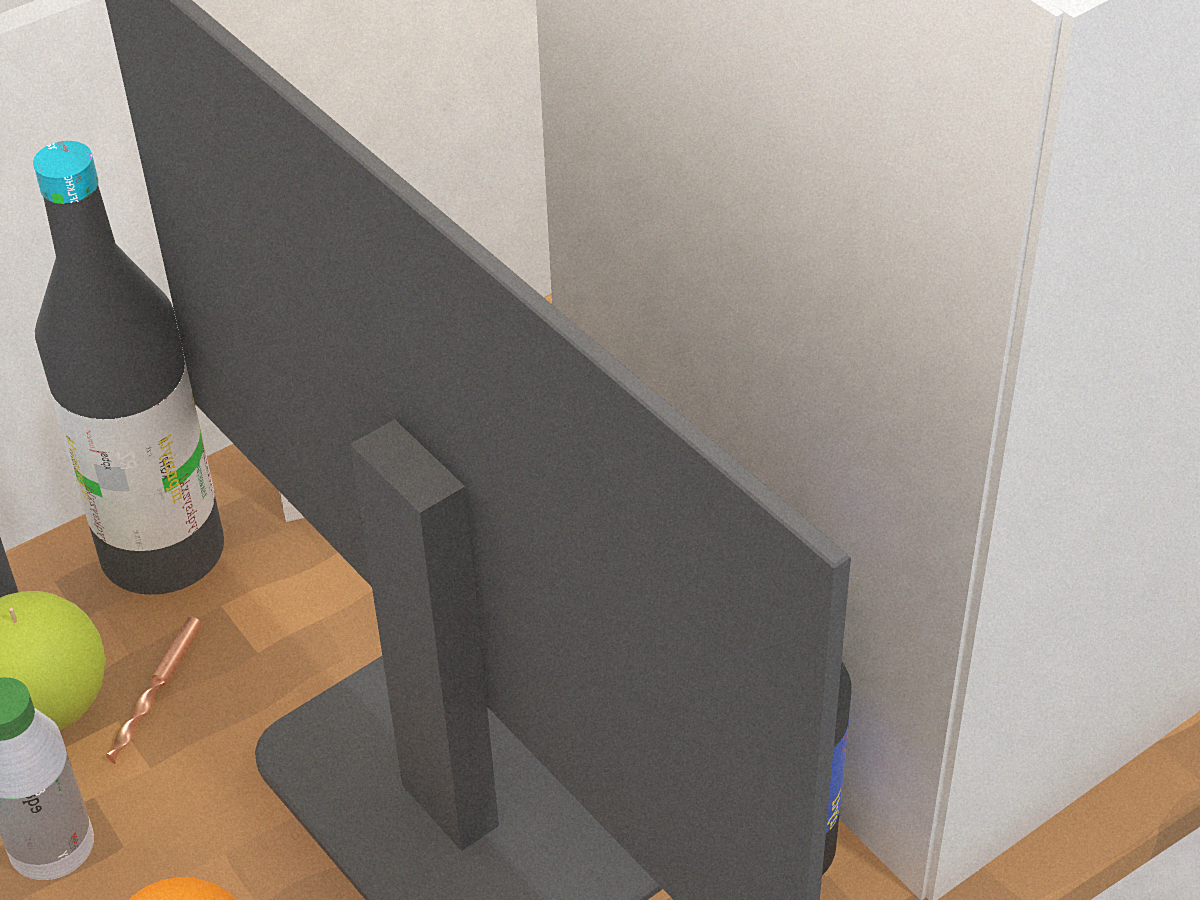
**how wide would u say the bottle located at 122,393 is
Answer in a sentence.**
Edge to edge, the bottle located at 122,393 spans 0.074 m.

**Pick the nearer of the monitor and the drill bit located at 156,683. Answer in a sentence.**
Of the monitor and the drill bit located at 156,683, the lower depth value goes to the monitor.

